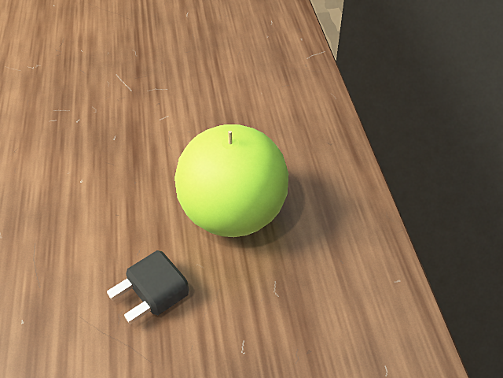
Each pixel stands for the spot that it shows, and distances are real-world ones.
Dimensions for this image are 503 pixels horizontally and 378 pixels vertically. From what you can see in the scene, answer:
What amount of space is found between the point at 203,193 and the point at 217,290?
0.069 meters

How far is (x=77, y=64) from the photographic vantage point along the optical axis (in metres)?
0.563

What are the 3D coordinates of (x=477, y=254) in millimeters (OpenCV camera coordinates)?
(374, 109, 971)

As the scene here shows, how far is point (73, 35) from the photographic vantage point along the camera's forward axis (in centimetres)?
59.4

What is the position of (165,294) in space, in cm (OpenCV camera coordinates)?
(-5.5, 6.7, 37.6)

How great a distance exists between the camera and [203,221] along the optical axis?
393mm

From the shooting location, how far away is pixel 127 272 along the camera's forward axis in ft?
1.271

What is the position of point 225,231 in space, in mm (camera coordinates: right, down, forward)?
(-18, 29, 397)

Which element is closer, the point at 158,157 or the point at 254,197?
the point at 254,197

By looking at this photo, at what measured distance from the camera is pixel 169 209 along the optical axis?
0.446 metres

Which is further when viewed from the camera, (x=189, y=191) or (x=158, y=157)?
(x=158, y=157)

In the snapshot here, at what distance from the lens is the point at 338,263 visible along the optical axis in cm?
41.3

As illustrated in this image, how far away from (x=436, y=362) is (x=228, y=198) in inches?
6.51

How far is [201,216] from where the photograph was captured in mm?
391

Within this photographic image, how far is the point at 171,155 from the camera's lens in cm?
48.3

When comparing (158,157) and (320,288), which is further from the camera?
(158,157)

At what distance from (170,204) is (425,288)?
196 mm

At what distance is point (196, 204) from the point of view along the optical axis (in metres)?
0.387

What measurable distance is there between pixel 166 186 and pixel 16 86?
7.63 inches

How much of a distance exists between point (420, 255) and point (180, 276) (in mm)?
933

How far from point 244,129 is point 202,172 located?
45mm
